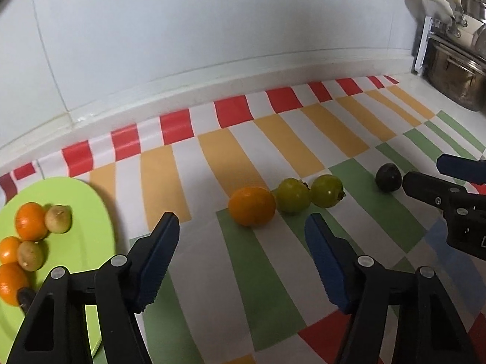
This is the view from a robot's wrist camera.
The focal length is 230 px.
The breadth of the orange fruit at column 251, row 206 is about 3.6 centimeters.
